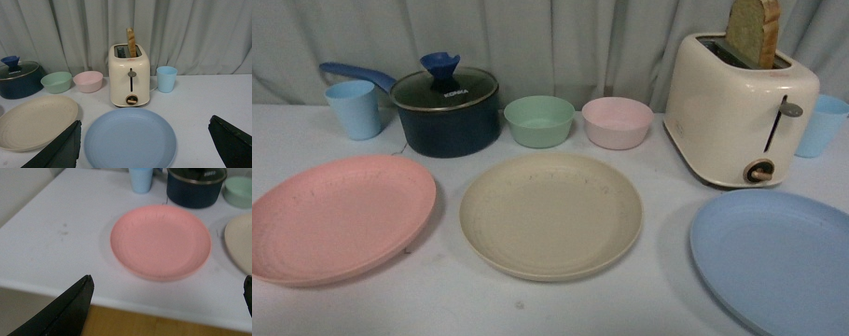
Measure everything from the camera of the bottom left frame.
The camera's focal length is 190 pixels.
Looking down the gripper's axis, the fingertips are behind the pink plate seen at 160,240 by 30.7 centimetres.
